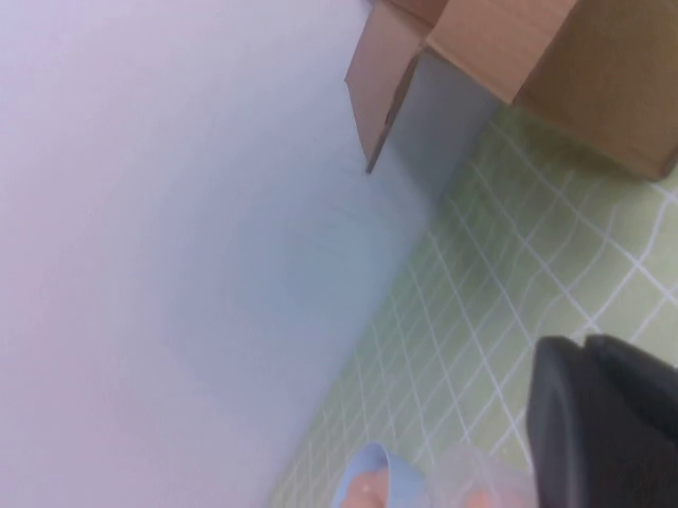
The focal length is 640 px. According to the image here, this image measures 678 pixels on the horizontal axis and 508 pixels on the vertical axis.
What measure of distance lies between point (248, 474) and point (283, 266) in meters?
0.353

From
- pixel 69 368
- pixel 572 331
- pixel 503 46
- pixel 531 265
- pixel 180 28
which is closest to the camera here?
pixel 503 46

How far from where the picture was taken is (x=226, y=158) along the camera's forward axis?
740mm

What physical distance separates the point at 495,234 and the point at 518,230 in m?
0.043

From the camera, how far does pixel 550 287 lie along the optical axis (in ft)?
1.585

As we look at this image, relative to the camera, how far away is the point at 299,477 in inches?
34.31

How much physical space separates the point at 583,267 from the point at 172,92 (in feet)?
1.536

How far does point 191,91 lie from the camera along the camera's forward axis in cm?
70.3

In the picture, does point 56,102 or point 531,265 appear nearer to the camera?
point 531,265

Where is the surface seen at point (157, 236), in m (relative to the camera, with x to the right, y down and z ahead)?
(-0.210, -0.030, 0.778)

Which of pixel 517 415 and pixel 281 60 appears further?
pixel 281 60

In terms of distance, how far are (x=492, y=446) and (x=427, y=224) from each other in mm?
364

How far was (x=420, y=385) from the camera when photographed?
24.77 inches

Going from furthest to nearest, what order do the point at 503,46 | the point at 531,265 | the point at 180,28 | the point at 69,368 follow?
the point at 69,368 → the point at 180,28 → the point at 531,265 → the point at 503,46

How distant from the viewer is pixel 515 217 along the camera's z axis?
0.578 meters

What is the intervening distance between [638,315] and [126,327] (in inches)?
25.03

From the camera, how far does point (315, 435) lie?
0.877m

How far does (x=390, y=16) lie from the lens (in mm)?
531

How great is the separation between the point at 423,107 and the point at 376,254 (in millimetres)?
192

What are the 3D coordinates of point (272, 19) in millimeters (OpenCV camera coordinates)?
(-60, -254, 676)

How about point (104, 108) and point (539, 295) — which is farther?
point (104, 108)

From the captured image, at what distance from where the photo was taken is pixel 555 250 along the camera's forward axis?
0.496 meters

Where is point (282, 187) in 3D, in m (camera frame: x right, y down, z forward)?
(-0.057, -0.088, 0.761)
